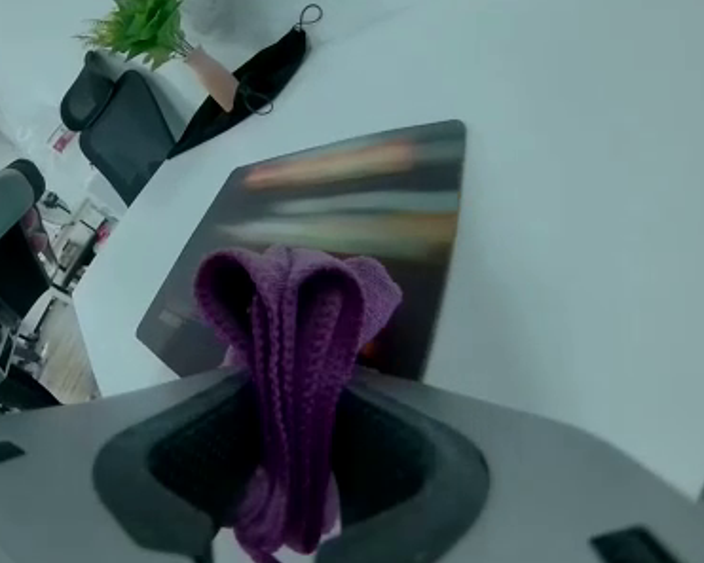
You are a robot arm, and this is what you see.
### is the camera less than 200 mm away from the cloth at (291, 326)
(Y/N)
Y

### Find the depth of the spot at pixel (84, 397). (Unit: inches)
The camera is separated from the spot at pixel (84, 397) by 64.9 in.

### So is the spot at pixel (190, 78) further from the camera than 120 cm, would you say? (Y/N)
N

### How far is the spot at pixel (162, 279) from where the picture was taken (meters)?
From the lens, the spot at pixel (162, 279) is about 0.251 m away.

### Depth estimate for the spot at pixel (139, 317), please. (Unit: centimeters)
From the viewpoint of this photo, the spot at pixel (139, 317) is 23.8 cm away.

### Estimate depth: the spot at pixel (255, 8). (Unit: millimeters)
Along the camera's viewing axis, the spot at pixel (255, 8) is 349 mm out.

